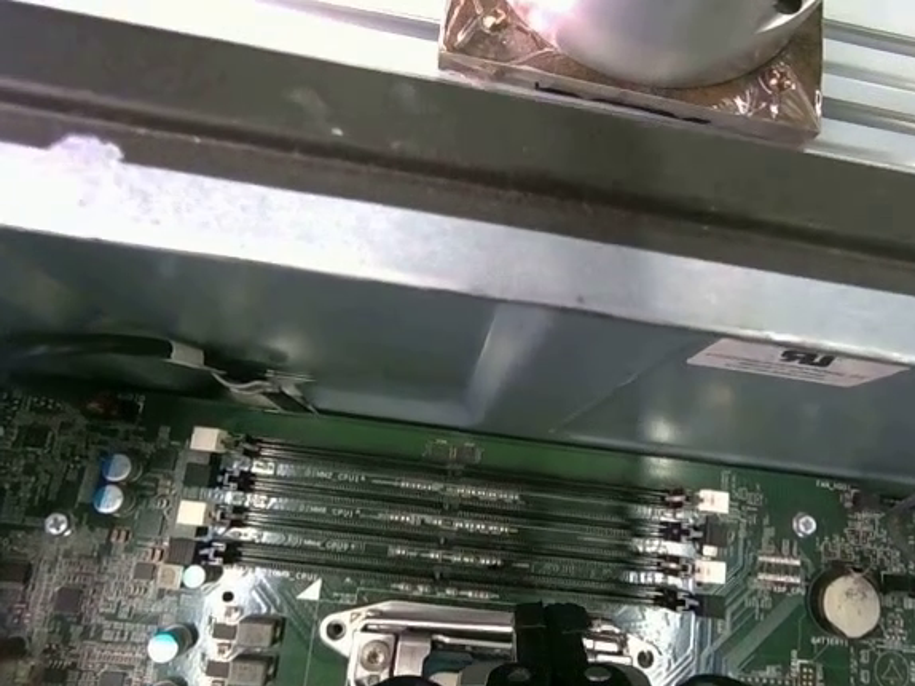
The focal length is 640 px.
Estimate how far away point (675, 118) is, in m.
0.258
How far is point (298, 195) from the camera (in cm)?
5.2
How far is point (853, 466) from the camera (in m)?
0.186
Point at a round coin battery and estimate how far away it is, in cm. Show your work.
Pixel: (840, 600)
Opposite edges: (811, 586), (881, 616)
Span in pixels = sqrt((881 - 811)**2 + (616 - 586)**2) = 76 px
True span ~ 2.4 cm
Distance = focal length * true span / span in pixels = 640 * 2.4 / 76 = 20.2 cm
